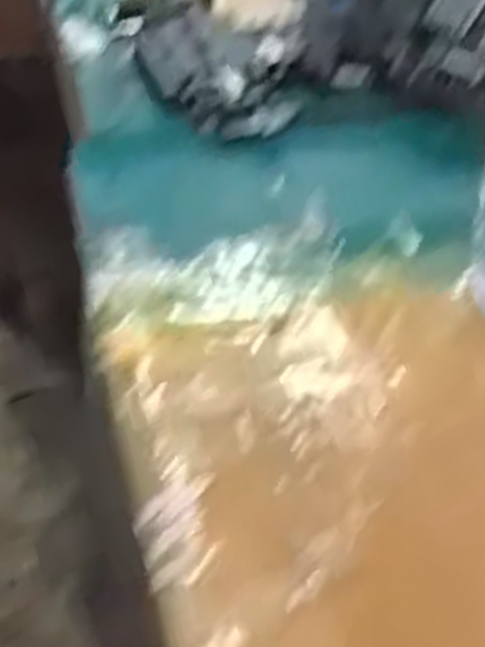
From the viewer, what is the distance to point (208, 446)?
0.394 m

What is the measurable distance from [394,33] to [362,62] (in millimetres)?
20

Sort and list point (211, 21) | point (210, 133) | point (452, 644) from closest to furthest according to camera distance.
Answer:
point (452, 644), point (210, 133), point (211, 21)

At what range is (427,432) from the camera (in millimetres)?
399

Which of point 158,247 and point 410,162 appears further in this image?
point 410,162

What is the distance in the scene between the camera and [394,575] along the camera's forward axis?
0.358 m

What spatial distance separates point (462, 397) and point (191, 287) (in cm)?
10.6

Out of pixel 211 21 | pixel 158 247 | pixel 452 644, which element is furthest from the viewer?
pixel 211 21

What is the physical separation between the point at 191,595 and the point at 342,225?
0.181 meters

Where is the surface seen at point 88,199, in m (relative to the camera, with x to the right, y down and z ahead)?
(-0.059, -0.048, 0.475)

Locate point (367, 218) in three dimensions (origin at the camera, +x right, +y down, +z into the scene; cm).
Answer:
(5.0, -4.3, 48.7)

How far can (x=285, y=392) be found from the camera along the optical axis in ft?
1.343

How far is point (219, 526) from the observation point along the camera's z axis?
1.219ft

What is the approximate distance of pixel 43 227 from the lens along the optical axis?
4.335 feet

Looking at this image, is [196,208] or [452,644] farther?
[196,208]

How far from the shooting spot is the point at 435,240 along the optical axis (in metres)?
0.479

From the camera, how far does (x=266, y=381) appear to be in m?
0.412

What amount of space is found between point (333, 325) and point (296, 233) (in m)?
0.058

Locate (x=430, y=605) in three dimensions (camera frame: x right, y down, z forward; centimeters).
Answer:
(5.4, 8.0, 35.1)

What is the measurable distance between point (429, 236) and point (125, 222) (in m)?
0.119

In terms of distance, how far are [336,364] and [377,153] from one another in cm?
13.2

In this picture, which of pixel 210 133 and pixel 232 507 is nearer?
pixel 232 507

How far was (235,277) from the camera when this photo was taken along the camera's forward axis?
1.480 feet
